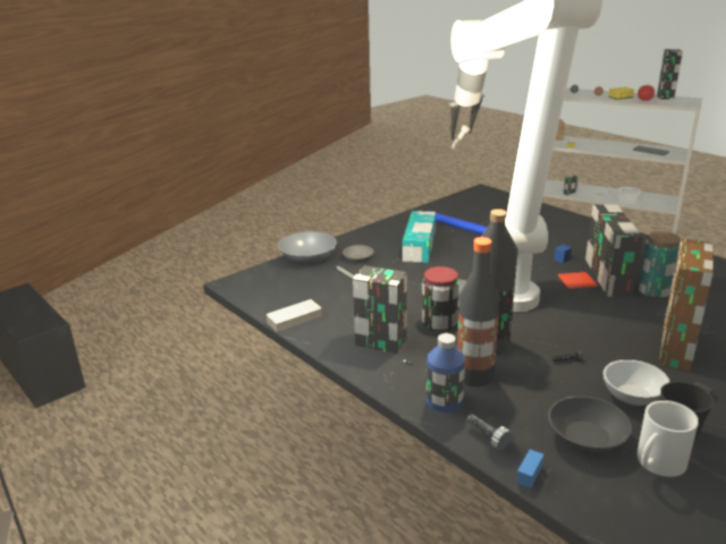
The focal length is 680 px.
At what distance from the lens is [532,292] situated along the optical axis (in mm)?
1611

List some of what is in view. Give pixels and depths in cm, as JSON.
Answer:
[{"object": "bolt", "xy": [497, 435], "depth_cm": 116.6}, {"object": "box", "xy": [380, 308], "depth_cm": 142.3}, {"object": "jar", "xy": [659, 264], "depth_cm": 159.9}]

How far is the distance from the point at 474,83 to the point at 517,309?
0.56 meters

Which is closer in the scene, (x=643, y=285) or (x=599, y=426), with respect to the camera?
(x=599, y=426)

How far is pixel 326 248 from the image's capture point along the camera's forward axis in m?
1.91

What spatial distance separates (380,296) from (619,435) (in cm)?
52.9

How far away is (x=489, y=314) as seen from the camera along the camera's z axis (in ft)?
4.18

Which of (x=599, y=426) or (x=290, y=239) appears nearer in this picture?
(x=599, y=426)

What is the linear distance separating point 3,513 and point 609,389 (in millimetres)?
1525

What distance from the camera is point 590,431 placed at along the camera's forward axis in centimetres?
121.1

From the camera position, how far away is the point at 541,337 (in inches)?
59.10

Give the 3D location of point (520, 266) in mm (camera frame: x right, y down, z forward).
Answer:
(365, -12, 1572)

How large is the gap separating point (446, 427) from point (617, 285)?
66.7cm

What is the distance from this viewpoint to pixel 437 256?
6.183 feet

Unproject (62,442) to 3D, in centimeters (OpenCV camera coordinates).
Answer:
(-110.3, 62.8, 252.3)

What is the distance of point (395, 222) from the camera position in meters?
2.11

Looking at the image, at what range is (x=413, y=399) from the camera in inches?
51.80
